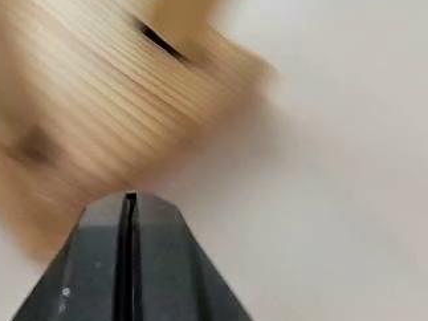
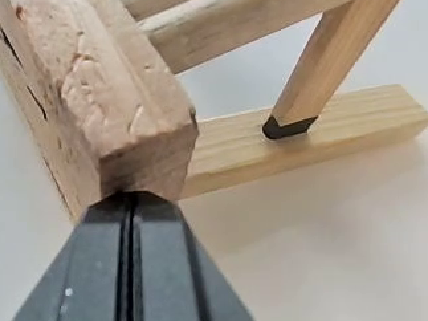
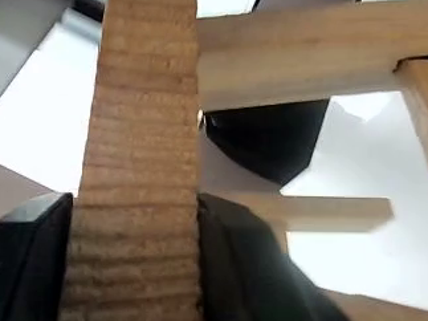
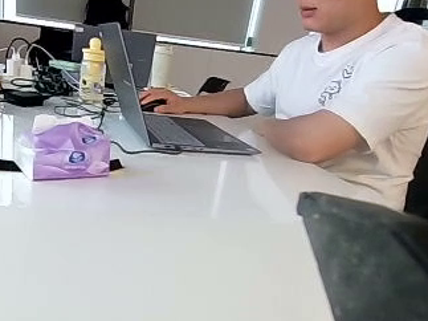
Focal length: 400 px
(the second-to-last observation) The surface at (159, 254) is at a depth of 8.3 cm.
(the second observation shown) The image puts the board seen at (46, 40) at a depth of 8.9 cm.
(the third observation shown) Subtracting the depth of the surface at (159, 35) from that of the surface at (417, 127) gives 3.2 cm.
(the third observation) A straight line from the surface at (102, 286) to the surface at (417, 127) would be 11.6 cm long.
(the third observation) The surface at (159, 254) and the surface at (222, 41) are 7.4 cm apart.
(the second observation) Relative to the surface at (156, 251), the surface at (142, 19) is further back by 3.4 cm.
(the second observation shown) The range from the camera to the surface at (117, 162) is 8.3 cm.
